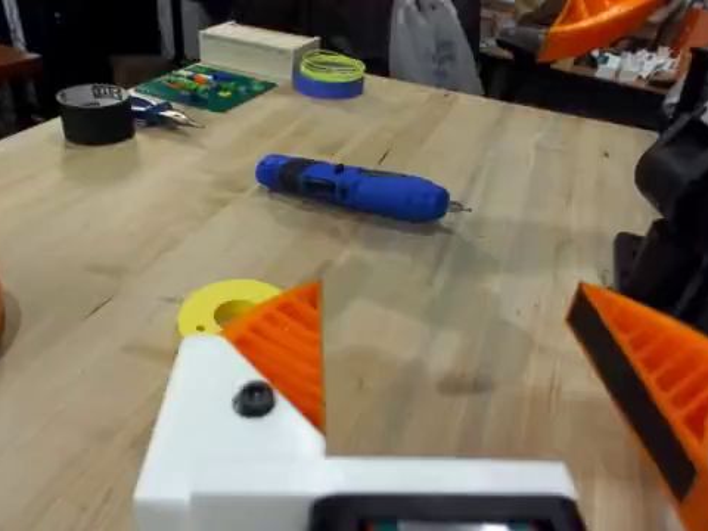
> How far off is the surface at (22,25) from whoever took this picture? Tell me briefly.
3.377 meters from the camera.
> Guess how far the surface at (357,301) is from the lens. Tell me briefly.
Approximately 0.454 meters.
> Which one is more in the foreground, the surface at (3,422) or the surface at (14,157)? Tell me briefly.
Closer: the surface at (3,422)
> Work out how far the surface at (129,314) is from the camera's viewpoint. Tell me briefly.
Roughly 0.409 meters from the viewpoint.
